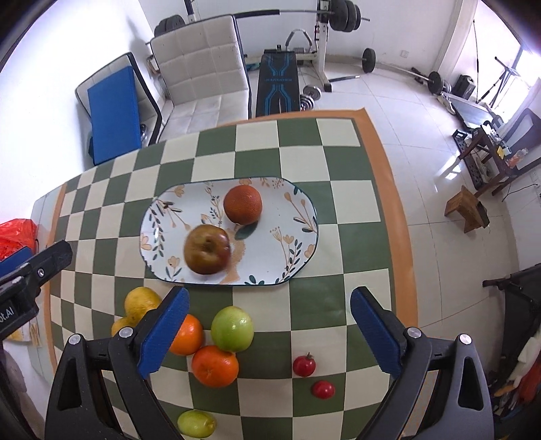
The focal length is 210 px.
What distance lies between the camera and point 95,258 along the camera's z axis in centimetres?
31.5

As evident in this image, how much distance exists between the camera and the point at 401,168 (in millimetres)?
1096

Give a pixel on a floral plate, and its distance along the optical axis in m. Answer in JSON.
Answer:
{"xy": [298, 237], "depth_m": 0.284}

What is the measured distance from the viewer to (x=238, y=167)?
1.118 feet

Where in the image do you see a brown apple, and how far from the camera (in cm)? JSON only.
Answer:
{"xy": [208, 249], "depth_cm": 24.3}

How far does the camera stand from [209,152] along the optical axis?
0.36 meters

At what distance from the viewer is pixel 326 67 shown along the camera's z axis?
1491 mm

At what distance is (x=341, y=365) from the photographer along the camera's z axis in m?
0.23

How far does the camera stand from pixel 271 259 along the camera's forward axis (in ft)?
0.92

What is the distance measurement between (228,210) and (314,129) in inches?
9.14

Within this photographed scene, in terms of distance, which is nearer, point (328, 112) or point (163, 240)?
point (163, 240)

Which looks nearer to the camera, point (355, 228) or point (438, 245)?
point (355, 228)

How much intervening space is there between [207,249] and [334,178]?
0.22 metres

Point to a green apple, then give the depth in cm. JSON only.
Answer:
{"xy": [232, 328], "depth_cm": 22.3}

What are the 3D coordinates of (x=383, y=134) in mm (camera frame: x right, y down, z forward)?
(802, -668, 1186)

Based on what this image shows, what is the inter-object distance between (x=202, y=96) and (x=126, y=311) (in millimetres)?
976

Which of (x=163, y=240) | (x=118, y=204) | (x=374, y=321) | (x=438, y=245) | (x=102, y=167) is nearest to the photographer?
(x=374, y=321)

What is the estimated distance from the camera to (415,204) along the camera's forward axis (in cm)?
101.7

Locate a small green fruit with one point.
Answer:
[197,423]

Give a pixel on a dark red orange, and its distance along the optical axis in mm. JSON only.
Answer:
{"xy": [242, 204], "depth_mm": 259}

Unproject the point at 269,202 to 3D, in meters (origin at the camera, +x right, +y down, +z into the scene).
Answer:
(0.001, -0.041, 0.305)

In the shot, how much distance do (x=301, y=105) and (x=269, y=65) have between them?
476mm
